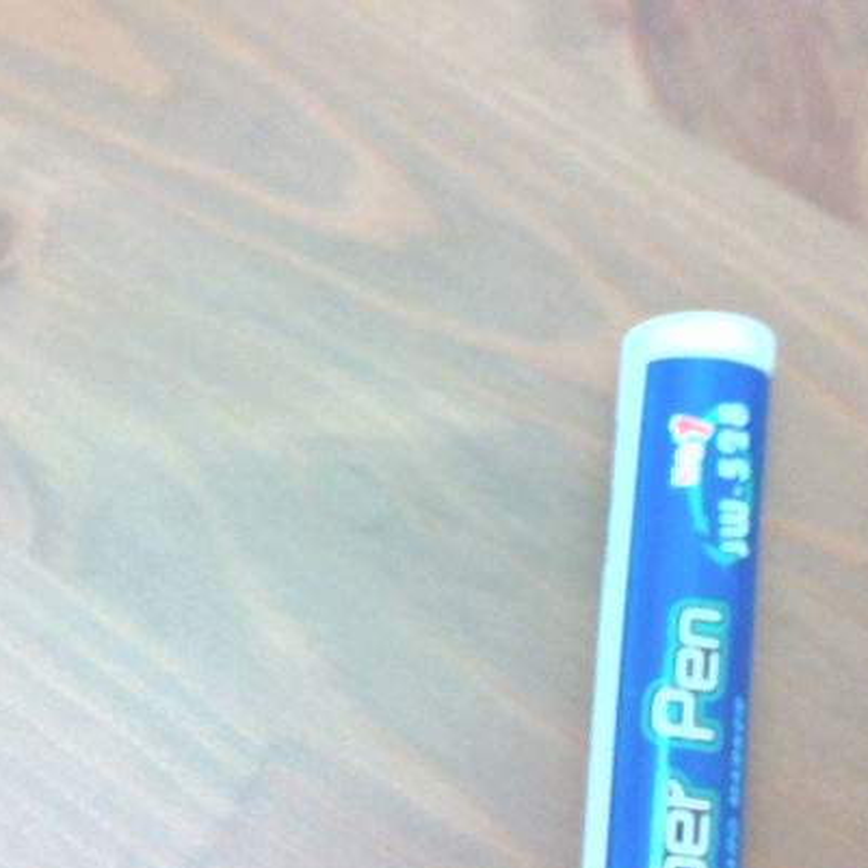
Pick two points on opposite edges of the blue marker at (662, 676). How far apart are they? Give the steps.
Actual size: about 1.6 cm
Endpoints: (597, 672), (748, 682)
Size in the image = sqrt((748 - 597)^2 + (682 - 672)^2) = 151 px
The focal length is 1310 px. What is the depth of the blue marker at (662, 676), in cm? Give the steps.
Depth = focal length * actual size / size in the image = 1310 * 1.6 / 151 = 13.9 cm
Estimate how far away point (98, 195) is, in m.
0.17
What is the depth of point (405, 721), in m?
0.15
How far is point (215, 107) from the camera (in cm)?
17.5
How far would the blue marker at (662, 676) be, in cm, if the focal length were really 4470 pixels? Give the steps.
Depth = focal length * actual size / size in the image = 4470 * 1.6 / 151 = 47.4 cm
